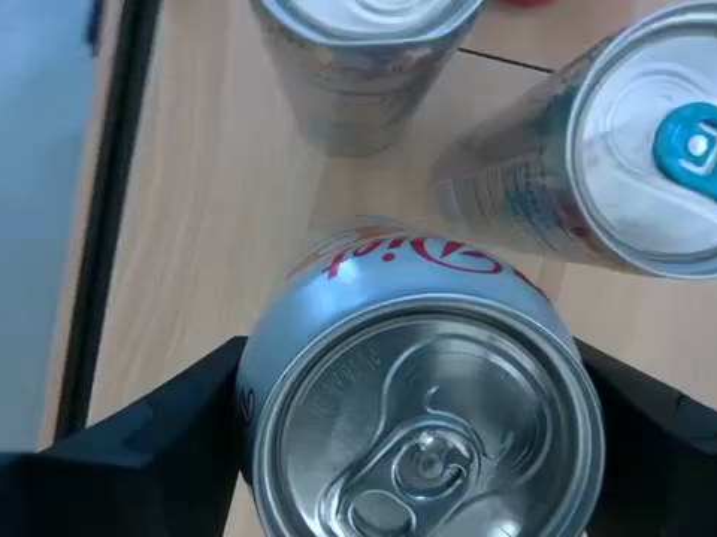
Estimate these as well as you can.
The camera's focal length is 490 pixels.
**Question:** Depth to the surface at (386, 430), please. (Unit: cm) Say it as you would aloud.
**Answer:** Seven centimetres.

**Question:** I'd like the distance from the camera to the surface at (424, 290). (Unit: cm) Say it as you would aloud.
**Answer:** Seven centimetres.

**Question:** Is it the case that the surface at (205, 215) is closer to the camera than the surface at (468, 313)?
**Answer:** Nope.

**Question:** Compare the depth of the surface at (602, 203) and the surface at (526, 376). Which is farther?
**Answer:** The surface at (602, 203).

**Question:** Measure the surface at (205, 215) to the surface at (424, 290), straight line. (Unit: cm) Say it as you would aloud.
**Answer:** Eighteen centimetres.

**Question:** i need the depth for the surface at (402, 419)
(Unit: cm) Say it as you would aloud.
**Answer:** Seven centimetres.

**Question:** What is the direct line distance between the surface at (602, 203) and the surface at (468, 313) (cm)? Say it as you would aloud.
**Answer:** Four centimetres.

